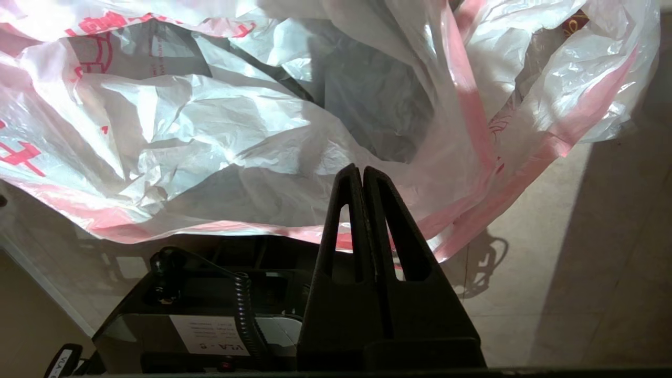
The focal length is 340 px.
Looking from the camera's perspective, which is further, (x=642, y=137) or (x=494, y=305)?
(x=494, y=305)

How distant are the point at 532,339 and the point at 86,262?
40.83 inches

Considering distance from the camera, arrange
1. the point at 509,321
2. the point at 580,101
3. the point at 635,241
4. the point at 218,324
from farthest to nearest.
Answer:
the point at 509,321
the point at 635,241
the point at 218,324
the point at 580,101

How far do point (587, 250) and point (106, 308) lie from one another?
108.4 centimetres

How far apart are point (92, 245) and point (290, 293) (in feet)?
1.81

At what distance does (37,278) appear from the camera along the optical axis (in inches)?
31.32

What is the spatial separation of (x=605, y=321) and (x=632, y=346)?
0.386ft

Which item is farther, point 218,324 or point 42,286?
point 42,286

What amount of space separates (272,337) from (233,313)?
0.06 metres

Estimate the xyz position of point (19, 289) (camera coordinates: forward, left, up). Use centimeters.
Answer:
(76.4, 71.4, -22.1)

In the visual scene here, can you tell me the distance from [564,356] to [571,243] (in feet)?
1.21

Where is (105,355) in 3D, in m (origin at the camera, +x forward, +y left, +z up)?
(0.501, 0.342, -0.245)

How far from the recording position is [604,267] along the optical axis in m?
0.64

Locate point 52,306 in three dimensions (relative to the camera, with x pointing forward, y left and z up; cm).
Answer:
(82.9, 69.7, -28.5)

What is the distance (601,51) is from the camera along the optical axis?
31.5 cm

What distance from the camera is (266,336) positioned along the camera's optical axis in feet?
1.44

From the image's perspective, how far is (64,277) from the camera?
79.8 centimetres

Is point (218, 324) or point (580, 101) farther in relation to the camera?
point (218, 324)

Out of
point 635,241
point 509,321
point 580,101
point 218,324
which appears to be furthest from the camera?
point 509,321

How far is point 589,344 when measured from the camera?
769 millimetres

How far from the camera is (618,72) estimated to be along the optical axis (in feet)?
1.04

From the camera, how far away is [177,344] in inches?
18.31

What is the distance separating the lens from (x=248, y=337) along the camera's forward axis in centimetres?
41.2
